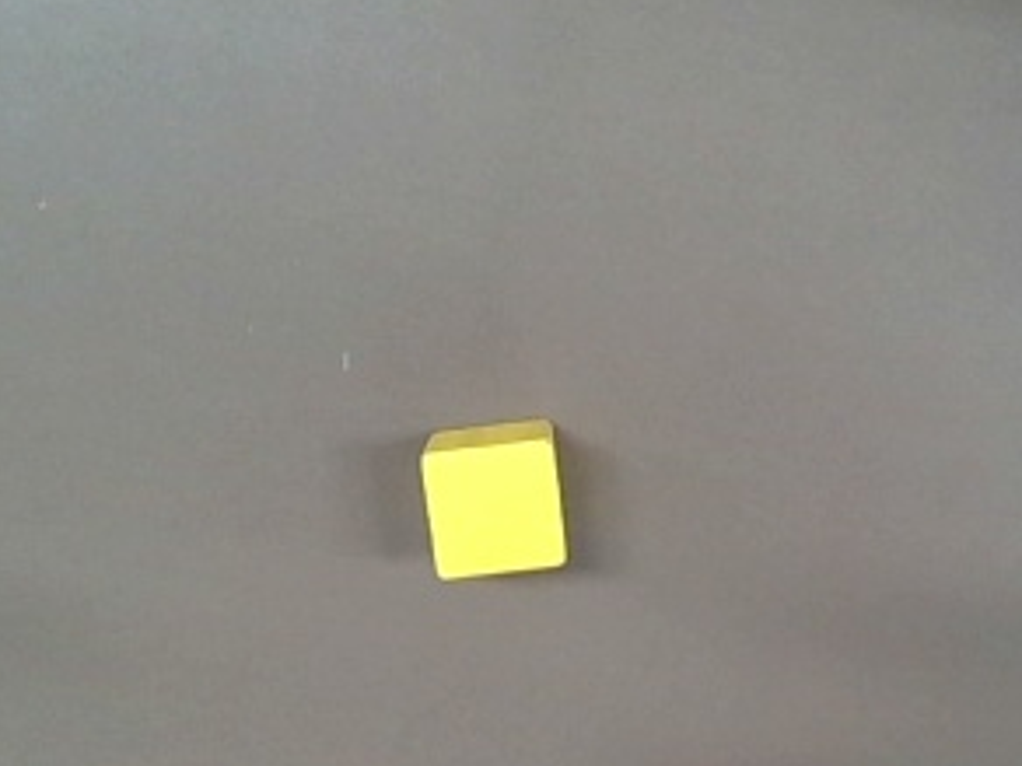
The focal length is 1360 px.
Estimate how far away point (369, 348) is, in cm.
54.3
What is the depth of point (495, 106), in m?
0.518
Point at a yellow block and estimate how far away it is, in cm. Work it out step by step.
Position in the image: (491, 501)
Opposite edges: (426, 509), (565, 492)
Size in pixels = sqrt((565 - 426)^2 + (509 - 492)^2) = 140 px
True size ≈ 5.2 cm
Depth = focal length * true size / size in pixels = 1360 * 5.2 / 140 = 50.5 cm
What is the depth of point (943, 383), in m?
0.546
